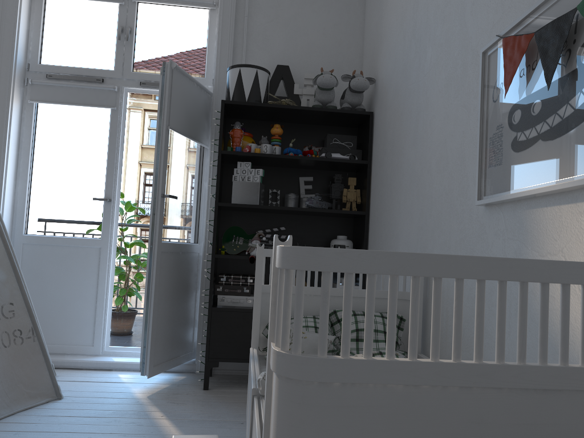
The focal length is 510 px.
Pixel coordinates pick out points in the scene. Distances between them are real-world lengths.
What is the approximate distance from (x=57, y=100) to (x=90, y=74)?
28 cm

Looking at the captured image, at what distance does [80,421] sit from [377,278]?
1.61m

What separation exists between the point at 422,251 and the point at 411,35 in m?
1.07

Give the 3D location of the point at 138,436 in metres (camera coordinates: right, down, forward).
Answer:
(-0.64, 0.90, 2.12)

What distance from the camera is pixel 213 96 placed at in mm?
3354

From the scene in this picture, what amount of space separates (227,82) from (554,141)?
7.48 ft

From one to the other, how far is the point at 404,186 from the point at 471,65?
765 millimetres

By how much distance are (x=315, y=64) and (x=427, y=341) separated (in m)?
2.16

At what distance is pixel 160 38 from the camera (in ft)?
11.4

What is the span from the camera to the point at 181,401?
2630 mm

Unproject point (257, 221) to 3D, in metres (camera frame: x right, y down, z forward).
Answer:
(-0.22, -0.01, 3.28)

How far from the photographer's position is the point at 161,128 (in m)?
2.89

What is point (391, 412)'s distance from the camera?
2.21 ft

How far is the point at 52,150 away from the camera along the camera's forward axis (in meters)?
3.38

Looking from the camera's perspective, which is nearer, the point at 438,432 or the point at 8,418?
the point at 438,432

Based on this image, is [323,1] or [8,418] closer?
[8,418]

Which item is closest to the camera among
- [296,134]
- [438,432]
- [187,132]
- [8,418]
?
[438,432]

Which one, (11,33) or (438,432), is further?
(11,33)

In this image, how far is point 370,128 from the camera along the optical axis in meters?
3.04

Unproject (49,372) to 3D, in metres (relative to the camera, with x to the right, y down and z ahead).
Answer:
(-1.23, 0.75, 2.56)

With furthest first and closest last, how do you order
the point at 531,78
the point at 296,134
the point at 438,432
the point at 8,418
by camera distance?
the point at 296,134 > the point at 8,418 > the point at 531,78 > the point at 438,432

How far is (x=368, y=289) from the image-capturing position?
0.68 meters

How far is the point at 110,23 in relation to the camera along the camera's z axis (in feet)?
11.4
